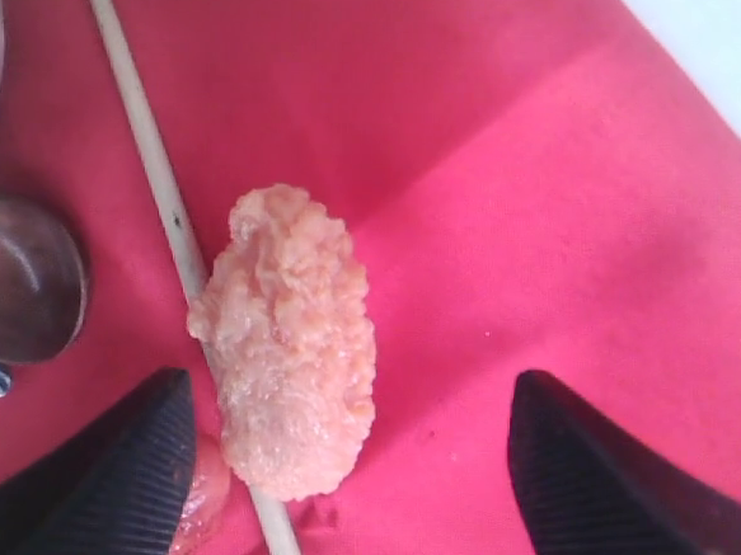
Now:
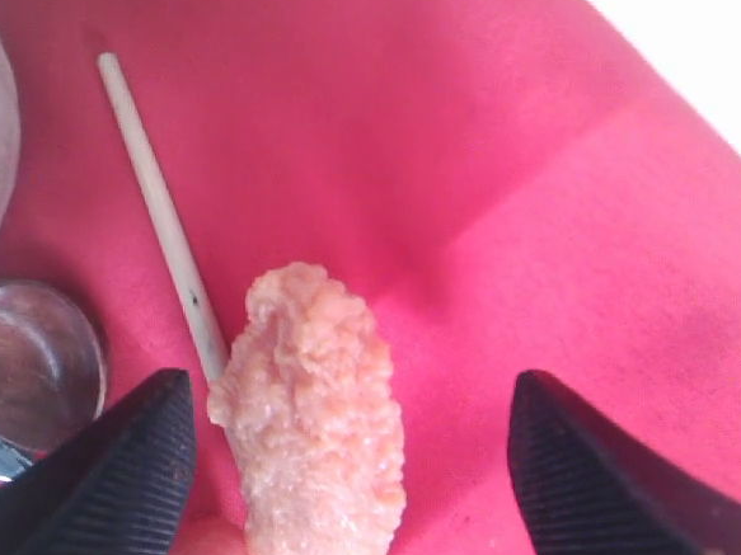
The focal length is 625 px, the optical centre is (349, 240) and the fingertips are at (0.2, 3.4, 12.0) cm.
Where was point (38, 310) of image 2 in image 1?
[20, 227]
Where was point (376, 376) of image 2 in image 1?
[353, 294]
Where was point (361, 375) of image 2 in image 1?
[338, 293]
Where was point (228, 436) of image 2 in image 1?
[206, 350]
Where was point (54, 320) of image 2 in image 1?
[35, 237]
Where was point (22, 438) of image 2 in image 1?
[0, 352]
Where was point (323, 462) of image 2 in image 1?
[299, 372]
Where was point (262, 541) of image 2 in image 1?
[238, 448]
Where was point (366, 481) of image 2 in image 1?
[339, 392]
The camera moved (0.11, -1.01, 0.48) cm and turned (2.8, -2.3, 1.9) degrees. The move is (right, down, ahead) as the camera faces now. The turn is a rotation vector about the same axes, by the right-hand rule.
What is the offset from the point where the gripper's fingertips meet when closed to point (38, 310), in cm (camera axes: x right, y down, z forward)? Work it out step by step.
Match in image 1: (20, 227)
Lens distortion: small
Corrected for the turn = (20, 227) rotated by (-2.8, 2.3, -1.9) degrees = (51, 268)
Shift in y = 268 − 310 = -42 px
Pixels from centre = 268 − 240 = 28 px
Depth = (focal length × move down − pixels from centre × move ahead) / shift = (625 × (-1.01) − 28 × 0.48) / (-42) = (-631.25 − 13.44) / (-42) = -644.69 / (-42) = 15.3 cm
Right of the camera = (x − centre x) × depth / focal length = (38 − 349) × 15.3 / 625 = -7.6 cm
Down from the camera = (y − centre y) × depth / focal length = (310 − 240) × 15.3 / 625 = 1.7 cm
Offset = (right, down, depth) − fingertips = (-7.6, 1.7, 15.3) − (0.2, 3.4, 12.0) = (-7.8, -1.7, 3.3) cm
Is that point where the fingertips would close? no
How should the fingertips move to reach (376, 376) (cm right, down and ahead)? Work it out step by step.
Match in image 1: (353, 294)
Lens distortion: small
Corrected for the turn = (353, 294) rotated by (-2.8, 2.3, -1.9) degrees = (381, 324)
Shift in y = 324 − 376 = -52 px
Pixels from centre = 324 − 240 = 84 px
Depth = (focal length × move down − pixels from centre × move ahead) / shift = (625 × (-1.01) − 84 × 0.48) / (-52) = (-631.25 − 40.32) / (-52) = -671.57 / (-52) = 12.9 cm
Right of the camera = (x − centre x) × depth / focal length = (376 − 349) × 12.9 / 625 = 0.6 cm
Down from the camera = (y − centre y) × depth / focal length = (376 − 240) × 12.9 / 625 = 2.8 cm
Offset = (right, down, depth) − fingertips = (0.6, 2.8, 12.9) − (0.2, 3.4, 12.0) = (0.4, -0.6, 0.9) cm
Is that point where the fingertips would close? maybe
